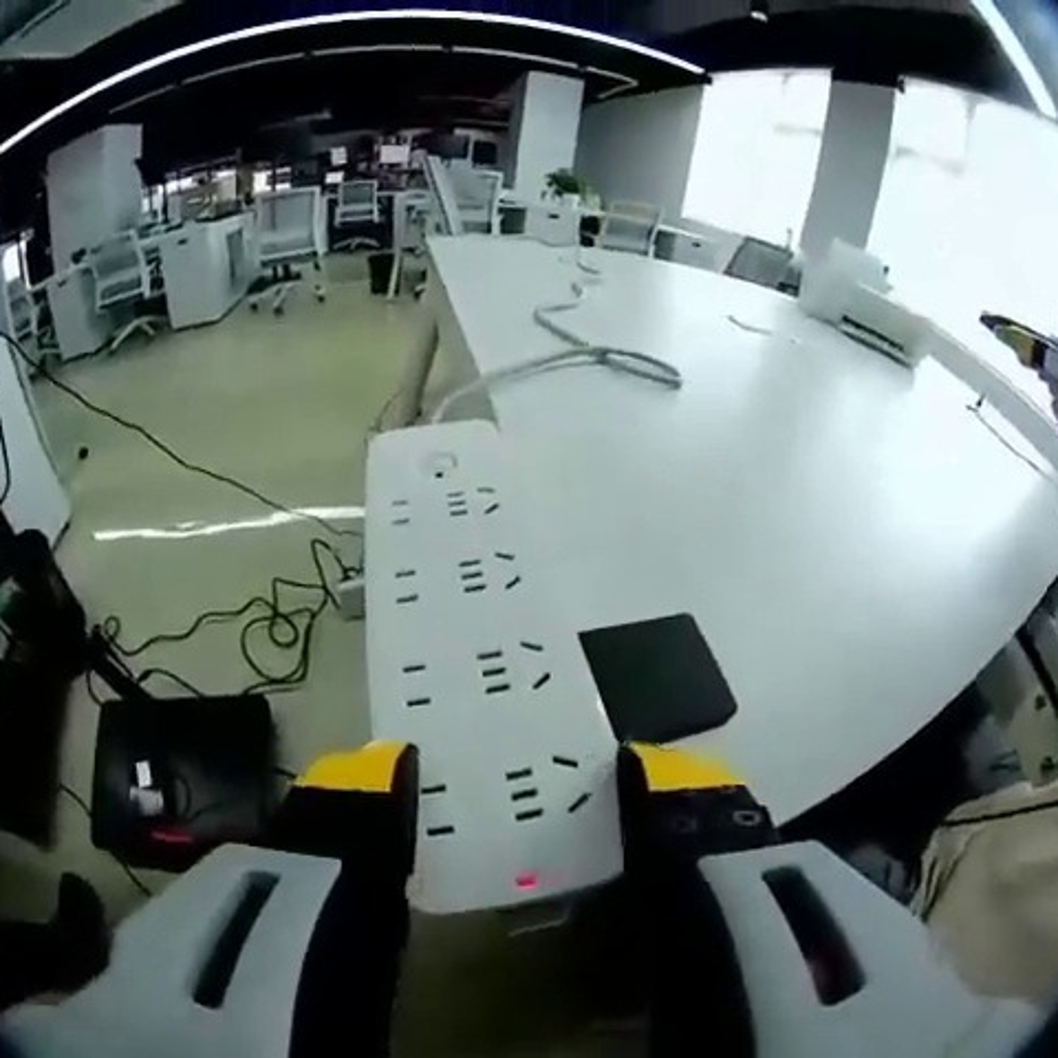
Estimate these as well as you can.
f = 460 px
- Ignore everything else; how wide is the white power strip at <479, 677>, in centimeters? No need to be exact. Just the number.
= 7
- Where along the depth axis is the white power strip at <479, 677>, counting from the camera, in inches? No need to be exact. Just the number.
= 6
